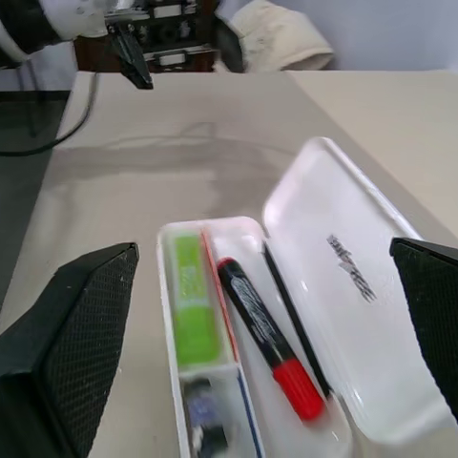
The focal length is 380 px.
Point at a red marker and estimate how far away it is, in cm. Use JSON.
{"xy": [291, 376], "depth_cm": 22.5}
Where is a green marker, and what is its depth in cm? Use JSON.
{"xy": [197, 345], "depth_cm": 24.7}
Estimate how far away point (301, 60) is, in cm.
96.4
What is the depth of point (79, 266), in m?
0.076
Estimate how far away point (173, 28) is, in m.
0.277
